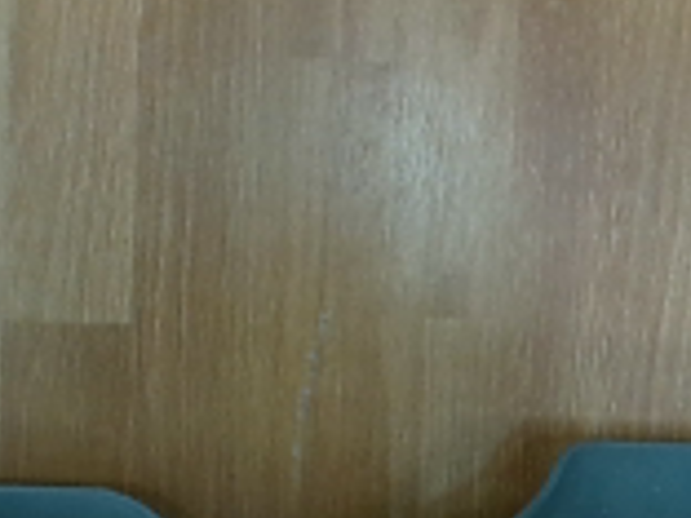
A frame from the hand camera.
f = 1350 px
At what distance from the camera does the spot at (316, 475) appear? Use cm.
29.4
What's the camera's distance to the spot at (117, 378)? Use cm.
29.0
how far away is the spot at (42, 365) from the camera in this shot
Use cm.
28.9
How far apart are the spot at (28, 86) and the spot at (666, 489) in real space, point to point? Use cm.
15.7
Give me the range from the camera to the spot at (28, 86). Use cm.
28.8
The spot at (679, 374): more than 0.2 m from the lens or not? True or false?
True.
